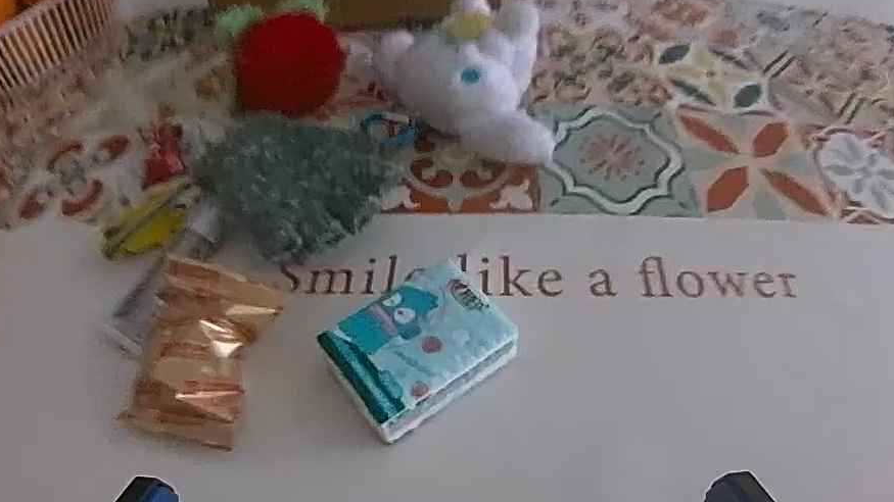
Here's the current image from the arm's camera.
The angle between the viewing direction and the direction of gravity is 41 degrees.
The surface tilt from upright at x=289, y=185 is 77 degrees.
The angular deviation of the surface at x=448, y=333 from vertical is 85 degrees.
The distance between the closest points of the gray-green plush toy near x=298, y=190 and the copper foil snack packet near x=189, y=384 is 0.5 inches.
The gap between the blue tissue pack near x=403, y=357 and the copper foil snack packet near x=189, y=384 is 1.0 inches.
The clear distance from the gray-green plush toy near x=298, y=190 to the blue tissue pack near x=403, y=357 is 1.6 inches.
